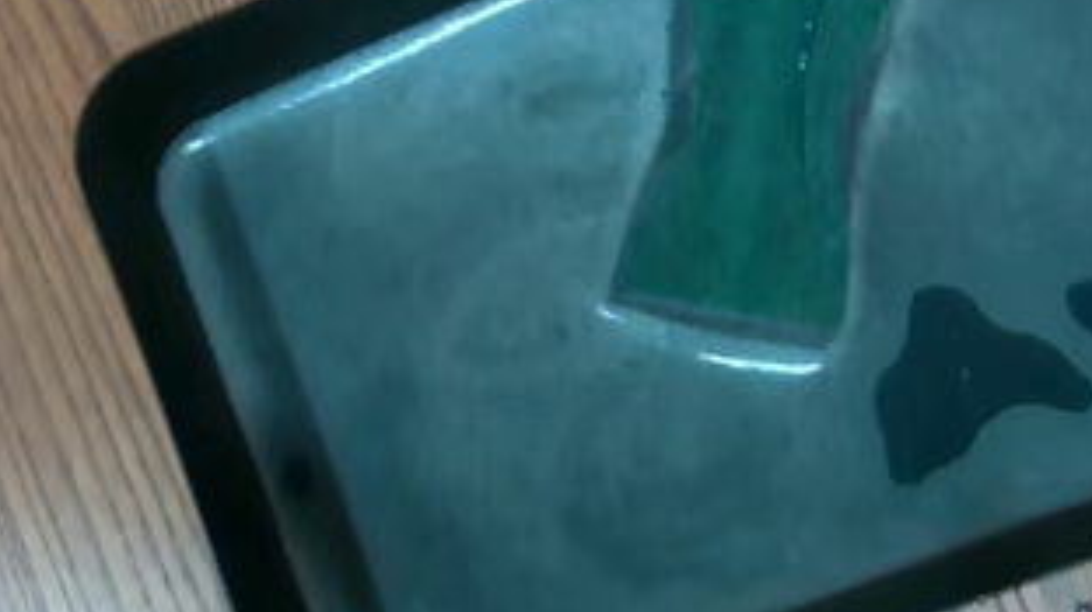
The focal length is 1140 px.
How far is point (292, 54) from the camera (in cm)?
28.5
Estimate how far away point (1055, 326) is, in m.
0.27
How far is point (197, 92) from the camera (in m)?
0.29
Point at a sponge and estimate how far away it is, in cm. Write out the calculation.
Location: (733, 267)
Endpoints: (671, 105), (856, 144)
Apparent span = √((856 - 671)² + (144 - 105)²) = 189 px
Real span ≈ 4.4 cm
Depth = focal length · real span / apparent span = 1140 · 4.4 / 189 = 26.5 cm
